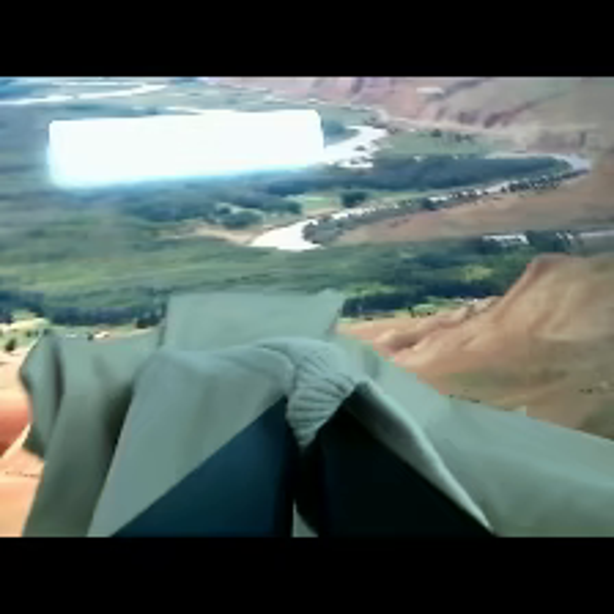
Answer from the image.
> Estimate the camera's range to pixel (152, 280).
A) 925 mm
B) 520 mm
B) 520 mm
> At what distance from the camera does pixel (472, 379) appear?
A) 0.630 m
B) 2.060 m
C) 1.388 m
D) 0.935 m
A) 0.630 m
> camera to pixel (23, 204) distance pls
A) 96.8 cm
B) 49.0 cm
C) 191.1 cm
B) 49.0 cm
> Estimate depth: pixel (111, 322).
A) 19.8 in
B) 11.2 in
A) 19.8 in
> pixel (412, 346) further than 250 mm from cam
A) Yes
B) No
A) Yes
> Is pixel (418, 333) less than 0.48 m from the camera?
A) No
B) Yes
A) No
